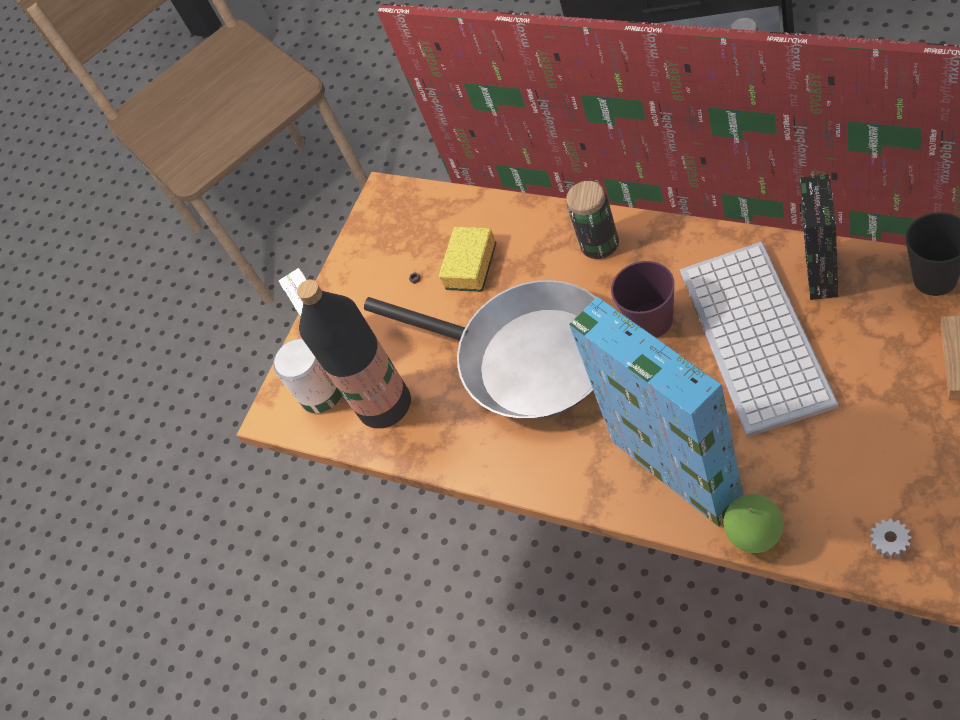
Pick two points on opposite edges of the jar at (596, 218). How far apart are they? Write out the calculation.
Actual size ≈ 6.0 cm
Endpoints: (573, 226), (611, 213)
Size in pixels = sqrt((611 - 573)^2 + (226 - 213)^2) = 40 px
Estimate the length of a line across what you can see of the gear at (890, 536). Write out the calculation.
Actual size ≈ 5.2 cm
Endpoints: (890, 519), (890, 559)
Size in pixels = 559 - 519 = 40 px
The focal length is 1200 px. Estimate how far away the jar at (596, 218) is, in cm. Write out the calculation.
Depth = focal length * actual size / size in pixels = 1200 * 6.0 / 40 = 180.0 cm
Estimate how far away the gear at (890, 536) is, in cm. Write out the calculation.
Depth = focal length * actual size / size in pixels = 1200 * 5.2 / 40 = 156.0 cm
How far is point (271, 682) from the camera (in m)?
2.569
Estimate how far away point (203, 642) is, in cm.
266.3
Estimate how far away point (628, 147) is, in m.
2.120
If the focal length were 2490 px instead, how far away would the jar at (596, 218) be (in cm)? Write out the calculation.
Depth = focal length * actual size / size in pixels = 2490 * 6.0 / 40 = 373.5 cm
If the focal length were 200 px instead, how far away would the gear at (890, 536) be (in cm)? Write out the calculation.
Depth = focal length * actual size / size in pixels = 200 * 5.2 / 40 = 26.0 cm
